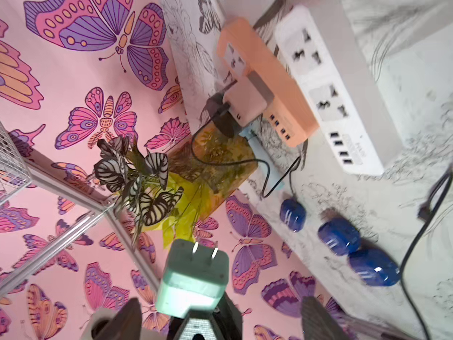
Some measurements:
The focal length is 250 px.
**For alignment with the orange power strip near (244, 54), how much vertical motion in the tool frame does the gripper need?**
Up 0.07 metres

**how far do I still have to push forward to be even with the pale green USB adapter**
Around 0.05 metres

**How much further along its pointing direction must the tool tip go to reach the level of the orange power strip?**
Around 0.25 metres

**Is the orange power strip leftwards compared to the claw?**
No

